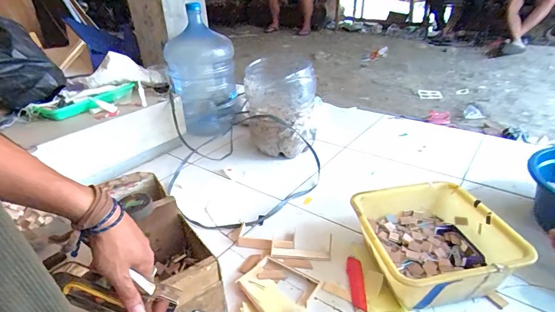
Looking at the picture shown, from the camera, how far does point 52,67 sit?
105.1 cm

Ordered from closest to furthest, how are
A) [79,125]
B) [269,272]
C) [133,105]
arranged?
[269,272]
[79,125]
[133,105]

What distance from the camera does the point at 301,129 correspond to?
3.595 ft

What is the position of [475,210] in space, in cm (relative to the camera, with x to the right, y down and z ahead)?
(42.9, 11.8, 72.3)

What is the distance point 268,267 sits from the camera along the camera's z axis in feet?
2.431

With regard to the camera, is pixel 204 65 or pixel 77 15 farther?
pixel 77 15

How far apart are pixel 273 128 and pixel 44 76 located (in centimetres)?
72.4

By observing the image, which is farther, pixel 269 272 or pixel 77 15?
pixel 77 15

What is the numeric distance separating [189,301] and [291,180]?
566 mm

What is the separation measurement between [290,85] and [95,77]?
0.646m

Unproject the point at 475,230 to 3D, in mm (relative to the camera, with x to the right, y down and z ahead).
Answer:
(418, 156, 704)

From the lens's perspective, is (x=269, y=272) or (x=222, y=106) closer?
(x=269, y=272)

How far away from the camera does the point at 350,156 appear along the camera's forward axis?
1168 mm

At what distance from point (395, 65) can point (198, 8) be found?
1720mm

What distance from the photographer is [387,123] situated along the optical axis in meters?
1.406

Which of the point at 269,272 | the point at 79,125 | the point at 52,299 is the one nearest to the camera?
the point at 52,299

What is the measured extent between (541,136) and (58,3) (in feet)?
7.375

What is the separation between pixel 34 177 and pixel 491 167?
1.121m

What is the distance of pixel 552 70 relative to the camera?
6.780ft

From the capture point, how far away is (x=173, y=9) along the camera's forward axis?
1.280 metres

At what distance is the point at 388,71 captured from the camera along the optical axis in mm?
2423

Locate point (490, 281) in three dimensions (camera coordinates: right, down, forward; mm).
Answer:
(390, 230, 612)

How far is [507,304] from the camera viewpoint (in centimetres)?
63.6
